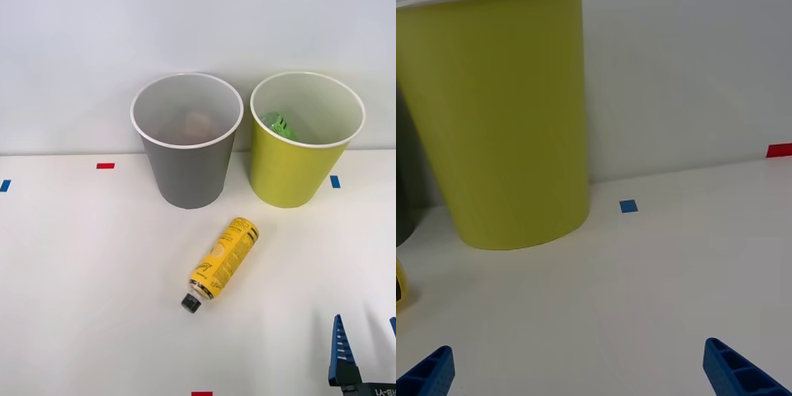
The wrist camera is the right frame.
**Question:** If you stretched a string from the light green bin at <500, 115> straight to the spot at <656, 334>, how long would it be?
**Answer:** 22.7 cm

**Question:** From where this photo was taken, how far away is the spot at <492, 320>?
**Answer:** 30.1 cm

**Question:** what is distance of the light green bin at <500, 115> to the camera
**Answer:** 35.8 cm

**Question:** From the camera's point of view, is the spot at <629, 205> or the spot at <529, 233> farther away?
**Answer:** the spot at <629, 205>

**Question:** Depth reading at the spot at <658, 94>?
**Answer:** 54.7 cm

